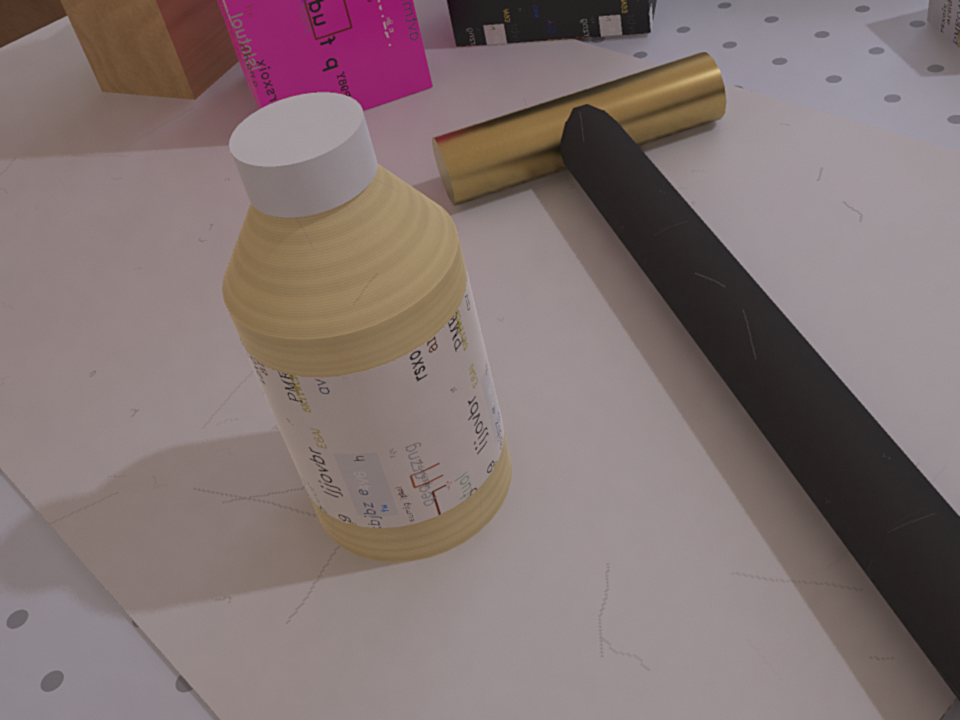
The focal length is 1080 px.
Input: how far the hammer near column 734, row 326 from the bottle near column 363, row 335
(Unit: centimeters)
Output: 11.5 centimeters
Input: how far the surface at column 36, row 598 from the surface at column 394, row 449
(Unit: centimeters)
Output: 12.4 centimeters
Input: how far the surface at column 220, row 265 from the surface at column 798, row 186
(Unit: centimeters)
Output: 21.6 centimeters
